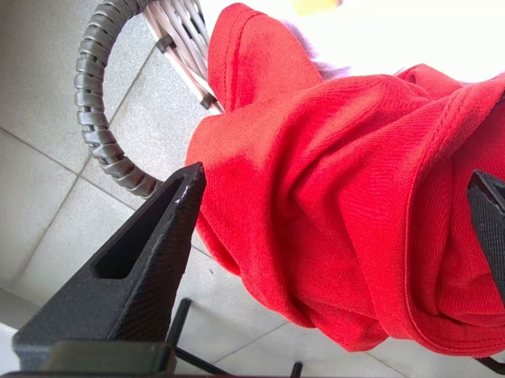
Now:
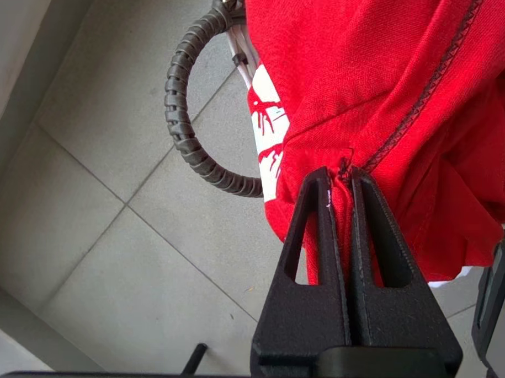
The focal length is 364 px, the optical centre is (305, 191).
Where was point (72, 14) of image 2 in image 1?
out of view
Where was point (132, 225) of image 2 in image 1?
[91, 196]
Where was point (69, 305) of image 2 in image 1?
[42, 279]
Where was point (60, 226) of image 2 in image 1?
[11, 204]
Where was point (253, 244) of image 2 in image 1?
hidden
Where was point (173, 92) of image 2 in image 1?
[85, 109]
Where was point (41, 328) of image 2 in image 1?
[18, 303]
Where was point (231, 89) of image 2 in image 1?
hidden
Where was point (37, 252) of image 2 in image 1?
out of view
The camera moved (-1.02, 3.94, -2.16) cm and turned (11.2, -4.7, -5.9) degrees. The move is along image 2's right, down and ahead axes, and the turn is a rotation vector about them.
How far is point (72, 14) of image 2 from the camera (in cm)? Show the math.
Same point in image 1: out of view, so can't triangulate
Estimated depth: about 57.0 cm
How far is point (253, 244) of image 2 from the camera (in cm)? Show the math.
Same point in image 1: hidden, so can't triangulate
Estimated depth: about 72.7 cm
